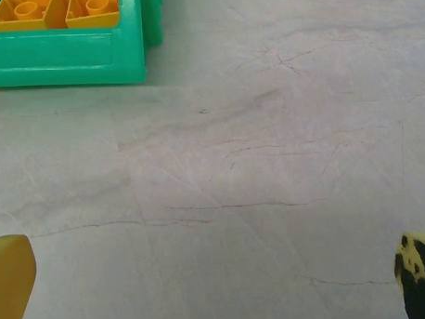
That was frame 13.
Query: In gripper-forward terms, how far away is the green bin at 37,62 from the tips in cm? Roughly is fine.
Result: around 12 centimeters
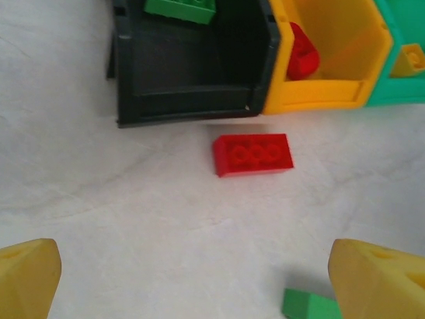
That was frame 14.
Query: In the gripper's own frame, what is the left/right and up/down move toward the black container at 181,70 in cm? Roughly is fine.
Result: 1 centimeter to the left, 1 centimeter up
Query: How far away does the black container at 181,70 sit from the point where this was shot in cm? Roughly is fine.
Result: around 28 centimeters
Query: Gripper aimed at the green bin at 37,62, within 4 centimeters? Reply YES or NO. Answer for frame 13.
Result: NO
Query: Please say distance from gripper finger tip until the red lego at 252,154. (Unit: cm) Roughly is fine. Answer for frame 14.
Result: around 17 centimeters
